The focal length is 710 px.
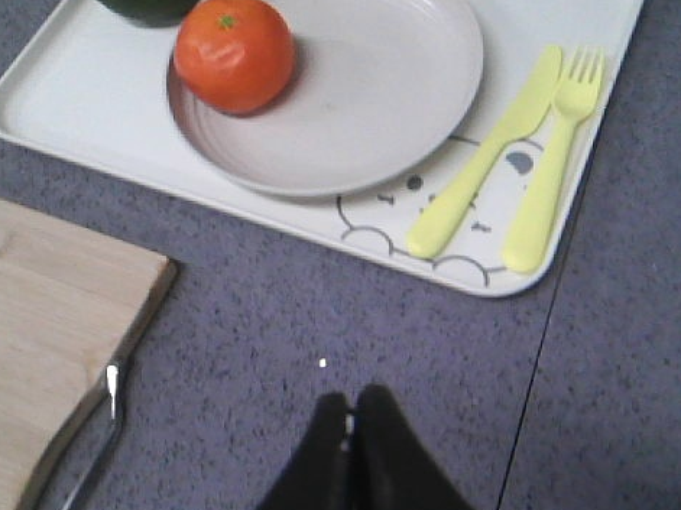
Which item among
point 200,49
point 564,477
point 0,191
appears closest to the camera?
point 564,477

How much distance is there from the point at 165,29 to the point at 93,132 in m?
0.095

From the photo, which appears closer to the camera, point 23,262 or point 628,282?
point 628,282

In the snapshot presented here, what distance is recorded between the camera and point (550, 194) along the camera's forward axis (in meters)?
0.395

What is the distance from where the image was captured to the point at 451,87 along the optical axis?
1.471 ft

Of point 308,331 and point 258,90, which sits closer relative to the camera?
point 308,331

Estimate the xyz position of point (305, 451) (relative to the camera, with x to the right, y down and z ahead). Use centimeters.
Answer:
(-0.4, 2.5, 9.3)

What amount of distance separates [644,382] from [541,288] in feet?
0.224

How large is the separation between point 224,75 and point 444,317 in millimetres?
189

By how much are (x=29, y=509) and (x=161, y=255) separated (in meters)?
0.142

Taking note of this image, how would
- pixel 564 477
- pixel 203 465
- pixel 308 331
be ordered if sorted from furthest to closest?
pixel 308 331 > pixel 203 465 > pixel 564 477

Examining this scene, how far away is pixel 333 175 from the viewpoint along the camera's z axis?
1.403 feet

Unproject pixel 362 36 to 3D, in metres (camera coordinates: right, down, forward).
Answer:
(0.015, -0.147, 0.479)

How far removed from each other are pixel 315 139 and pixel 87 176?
0.480 ft

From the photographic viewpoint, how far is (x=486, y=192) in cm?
40.9

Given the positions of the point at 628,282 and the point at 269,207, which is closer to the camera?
the point at 628,282

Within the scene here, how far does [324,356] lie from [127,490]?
0.385 ft

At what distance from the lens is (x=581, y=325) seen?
37.0 centimetres

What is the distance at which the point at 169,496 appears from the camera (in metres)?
0.355

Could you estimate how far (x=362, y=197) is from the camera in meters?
0.419

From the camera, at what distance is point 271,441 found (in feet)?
1.183

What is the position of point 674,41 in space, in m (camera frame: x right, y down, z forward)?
(0.211, -0.135, 0.449)

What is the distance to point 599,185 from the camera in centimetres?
40.7
